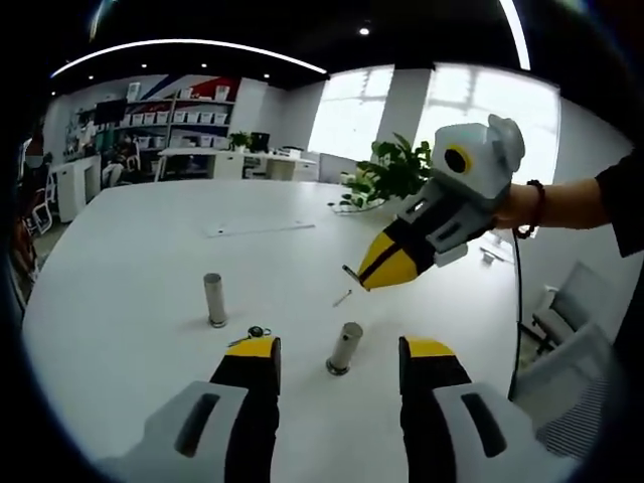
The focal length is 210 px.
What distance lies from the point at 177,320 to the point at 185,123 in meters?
5.168

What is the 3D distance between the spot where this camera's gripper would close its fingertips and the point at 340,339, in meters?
0.072

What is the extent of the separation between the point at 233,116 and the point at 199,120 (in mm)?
879

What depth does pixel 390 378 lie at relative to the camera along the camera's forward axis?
7.97 inches

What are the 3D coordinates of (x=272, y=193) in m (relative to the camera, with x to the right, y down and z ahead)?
(-0.249, -0.204, 0.802)

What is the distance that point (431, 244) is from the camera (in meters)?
0.168

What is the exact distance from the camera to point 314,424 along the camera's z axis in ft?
0.457

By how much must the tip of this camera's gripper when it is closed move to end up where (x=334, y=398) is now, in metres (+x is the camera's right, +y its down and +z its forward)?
(-0.004, 0.092, 0.054)

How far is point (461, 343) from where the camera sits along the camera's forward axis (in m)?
0.271

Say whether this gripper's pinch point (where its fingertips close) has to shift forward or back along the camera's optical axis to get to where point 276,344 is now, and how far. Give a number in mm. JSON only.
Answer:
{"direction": "back", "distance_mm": 20}

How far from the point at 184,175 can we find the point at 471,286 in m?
4.449

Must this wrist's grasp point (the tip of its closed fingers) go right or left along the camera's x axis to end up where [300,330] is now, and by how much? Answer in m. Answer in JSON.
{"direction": "left", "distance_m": 0.046}

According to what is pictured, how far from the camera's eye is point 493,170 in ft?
0.402

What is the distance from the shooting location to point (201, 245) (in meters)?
0.353

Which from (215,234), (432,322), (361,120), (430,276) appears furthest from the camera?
(361,120)

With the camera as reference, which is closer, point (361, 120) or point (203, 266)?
point (203, 266)

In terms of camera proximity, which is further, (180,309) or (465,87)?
(465,87)

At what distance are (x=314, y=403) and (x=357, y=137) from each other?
3.681m

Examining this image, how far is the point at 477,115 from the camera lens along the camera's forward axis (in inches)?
68.24

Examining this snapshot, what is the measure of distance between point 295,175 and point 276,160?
72.5cm

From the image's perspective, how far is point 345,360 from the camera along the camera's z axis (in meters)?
0.191

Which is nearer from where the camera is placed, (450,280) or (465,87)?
(450,280)

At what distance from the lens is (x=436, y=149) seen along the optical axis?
0.521 feet

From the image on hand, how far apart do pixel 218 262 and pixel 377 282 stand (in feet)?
0.907

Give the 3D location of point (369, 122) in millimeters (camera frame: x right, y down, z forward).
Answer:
(564, -2000, 3032)

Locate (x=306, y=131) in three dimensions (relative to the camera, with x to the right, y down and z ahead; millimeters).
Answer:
(-642, -2543, 4258)

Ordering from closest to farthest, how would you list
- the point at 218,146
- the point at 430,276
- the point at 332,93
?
the point at 430,276
the point at 332,93
the point at 218,146
